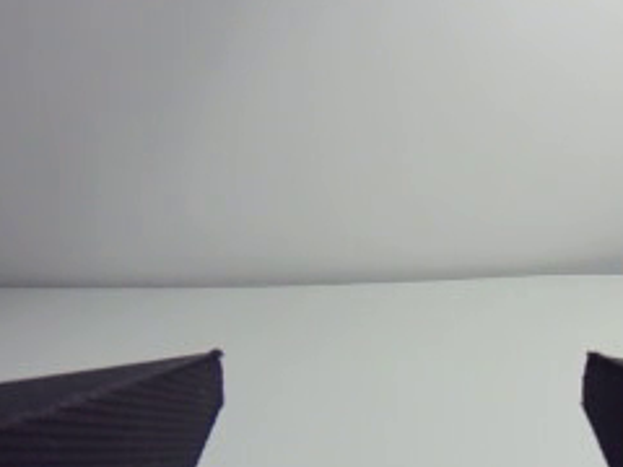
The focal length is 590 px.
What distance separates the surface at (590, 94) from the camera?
Depth: 27.7 inches.

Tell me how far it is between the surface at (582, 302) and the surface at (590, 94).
About 11.1 inches apart.

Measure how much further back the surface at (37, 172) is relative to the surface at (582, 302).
I'd say 10.1 inches.

